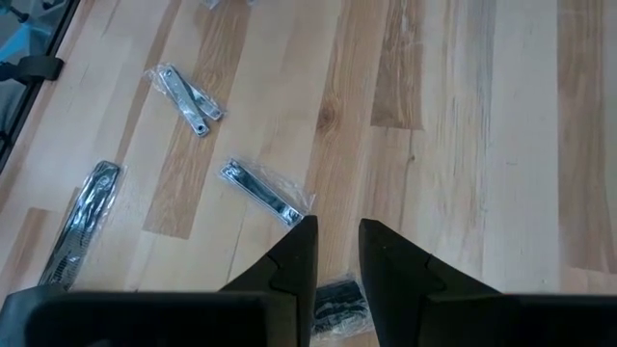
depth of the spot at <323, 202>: 9.5 in
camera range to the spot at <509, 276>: 7.9 in
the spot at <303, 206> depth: 9.6 in
